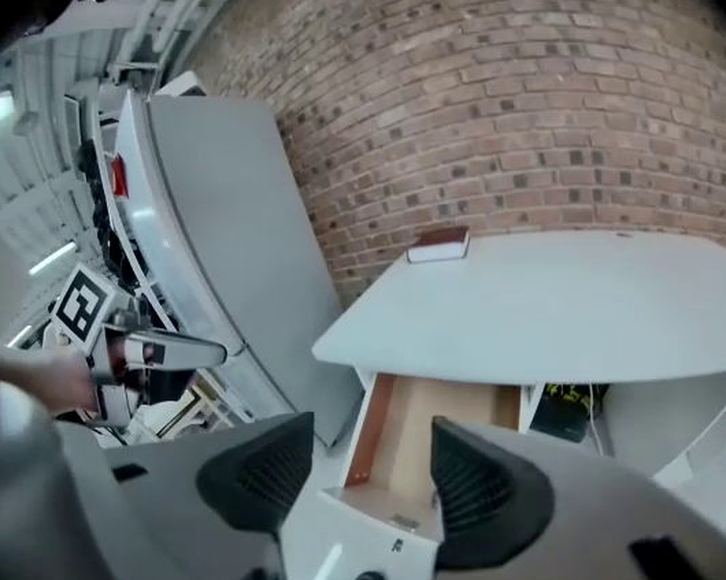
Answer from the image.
Question: Need depth of the spot at <321, 218> from the camera. Tell me briefly.
Answer: Roughly 91.8 centimeters from the viewpoint.

Question: distance from the drawer at <406, 442> to the spot at <326, 415>? Tell me briefly.
Answer: approx 59.4 centimeters

Question: Depth-wise, which is further back, the spot at <452, 275> or the spot at <326, 415>? Tell me briefly.
Answer: The spot at <326, 415> is farther.

Question: Which is nearer in depth, the drawer at <406, 442> or the spot at <282, 350>? Tell me briefly.
Answer: The drawer at <406, 442> is nearer the lens.

Question: Can you tell me whether the spot at <210, 266> or the spot at <393, 166> is closer to the camera? Tell me briefly.
Answer: The spot at <210, 266> sits closer.

Question: How far off is the spot at <393, 166> from the spot at <452, 275>? Tell me briefly.
Answer: The distance is about 48.1 centimeters.

Question: Quick one: depth of the spot at <477, 220>? Tell me briefly.
Answer: 63.2 centimeters, roughly.

